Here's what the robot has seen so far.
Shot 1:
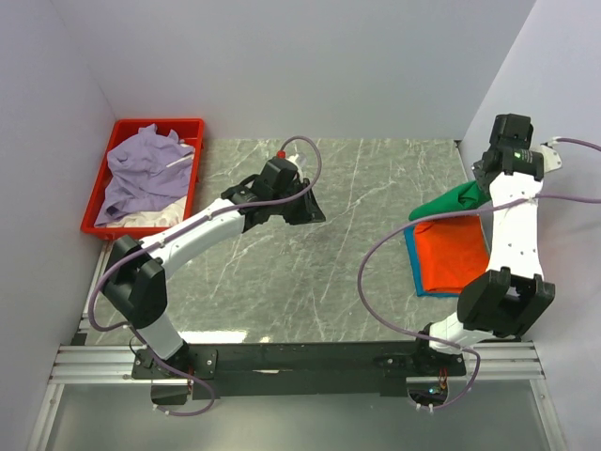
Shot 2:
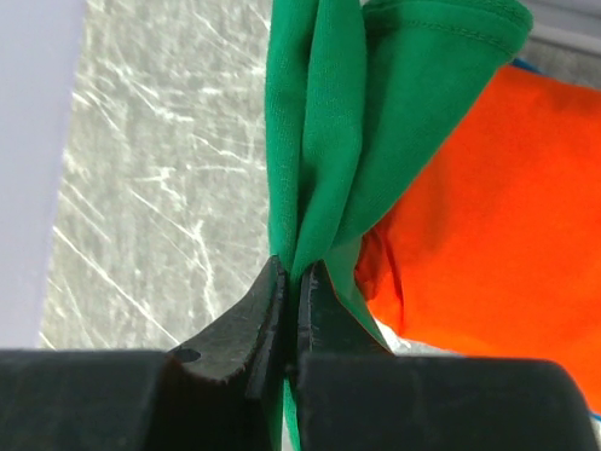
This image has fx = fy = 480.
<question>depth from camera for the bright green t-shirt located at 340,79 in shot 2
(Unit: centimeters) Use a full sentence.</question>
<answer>The depth of the bright green t-shirt located at 340,79 in shot 2 is 12.6 cm.</answer>
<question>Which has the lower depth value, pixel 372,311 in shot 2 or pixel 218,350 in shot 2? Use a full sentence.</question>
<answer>Between pixel 218,350 in shot 2 and pixel 372,311 in shot 2, the nearer to the camera turns out to be pixel 218,350 in shot 2.</answer>
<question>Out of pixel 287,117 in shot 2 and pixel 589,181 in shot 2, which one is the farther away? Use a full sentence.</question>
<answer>Comparing pixel 287,117 in shot 2 with pixel 589,181 in shot 2, the object at greater depth is pixel 589,181 in shot 2.</answer>
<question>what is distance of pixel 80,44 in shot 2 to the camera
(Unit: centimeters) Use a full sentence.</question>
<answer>The depth of pixel 80,44 in shot 2 is 50.2 cm.</answer>
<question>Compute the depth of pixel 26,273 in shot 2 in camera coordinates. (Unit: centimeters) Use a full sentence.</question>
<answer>Measured from the camera, pixel 26,273 in shot 2 is 57.1 cm away.</answer>
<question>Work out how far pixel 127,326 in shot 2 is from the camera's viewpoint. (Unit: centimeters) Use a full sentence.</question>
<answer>The estimated depth of pixel 127,326 in shot 2 from the camera is 55.0 cm.</answer>
